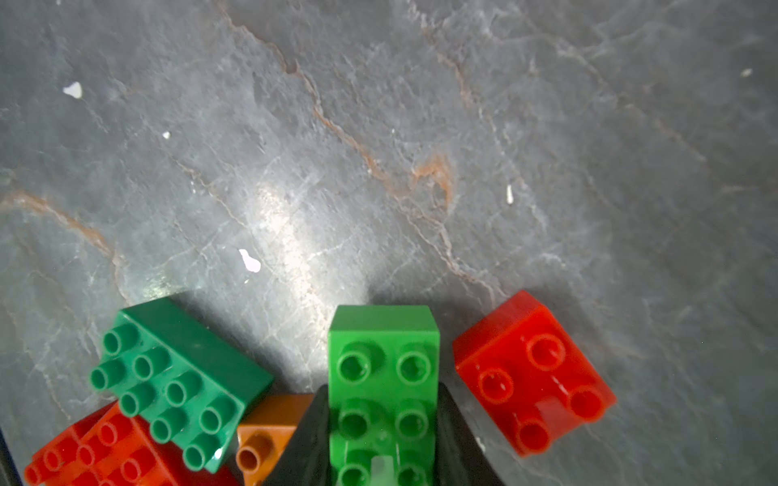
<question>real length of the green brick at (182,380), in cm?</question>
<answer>6.1</answer>
